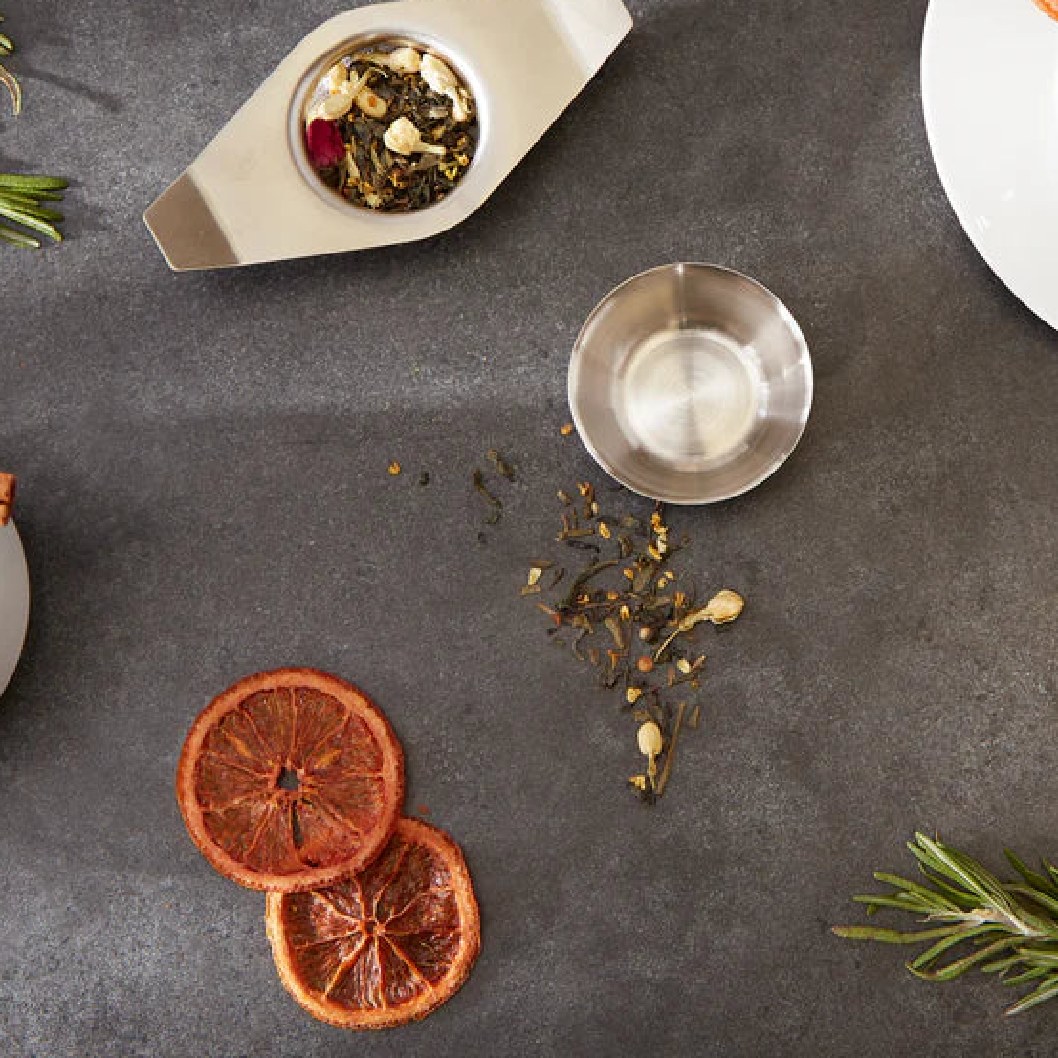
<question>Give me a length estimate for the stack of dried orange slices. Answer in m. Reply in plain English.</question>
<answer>The real-world length of the stack of dried orange slices comes to approximately 0.091 m.</answer>
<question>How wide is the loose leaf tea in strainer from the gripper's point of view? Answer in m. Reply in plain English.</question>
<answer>The real width of the loose leaf tea in strainer is roughly 0.042 m.</answer>
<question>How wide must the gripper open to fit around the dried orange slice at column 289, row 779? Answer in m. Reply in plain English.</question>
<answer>To fit around the dried orange slice at column 289, row 779, the fingers should spread 0.055 m.</answer>
